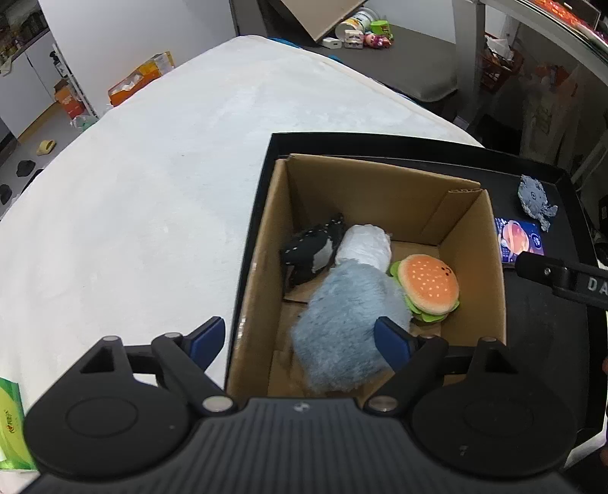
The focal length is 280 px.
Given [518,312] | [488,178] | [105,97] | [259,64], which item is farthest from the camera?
[105,97]

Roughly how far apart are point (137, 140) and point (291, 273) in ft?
1.108

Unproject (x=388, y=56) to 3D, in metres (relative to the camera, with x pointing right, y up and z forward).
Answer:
(0.190, 0.425, 0.478)

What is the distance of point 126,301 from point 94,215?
0.149 m

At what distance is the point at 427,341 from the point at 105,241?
1.101 feet

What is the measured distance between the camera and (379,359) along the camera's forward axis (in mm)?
139

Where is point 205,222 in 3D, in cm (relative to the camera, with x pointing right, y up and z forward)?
(-9.6, 3.2, 27.4)

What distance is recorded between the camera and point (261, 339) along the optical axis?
164mm

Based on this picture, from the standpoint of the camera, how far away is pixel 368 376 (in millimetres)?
141

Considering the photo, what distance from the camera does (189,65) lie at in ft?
1.477

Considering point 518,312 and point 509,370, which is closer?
point 509,370

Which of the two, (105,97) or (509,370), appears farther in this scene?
(105,97)

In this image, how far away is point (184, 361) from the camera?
0.253 feet

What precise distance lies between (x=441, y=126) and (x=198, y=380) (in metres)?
0.370

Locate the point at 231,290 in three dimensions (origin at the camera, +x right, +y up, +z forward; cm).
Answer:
(-6.0, -3.2, 23.9)

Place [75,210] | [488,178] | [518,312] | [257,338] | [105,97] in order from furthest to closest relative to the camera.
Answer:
[105,97]
[75,210]
[488,178]
[518,312]
[257,338]

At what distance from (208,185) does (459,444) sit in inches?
12.19

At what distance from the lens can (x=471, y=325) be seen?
16.0 centimetres

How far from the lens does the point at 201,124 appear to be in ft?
1.148

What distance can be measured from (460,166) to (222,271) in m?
0.281

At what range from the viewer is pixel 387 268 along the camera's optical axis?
0.682ft

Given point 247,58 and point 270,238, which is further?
point 247,58

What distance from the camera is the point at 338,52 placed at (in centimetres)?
48.6
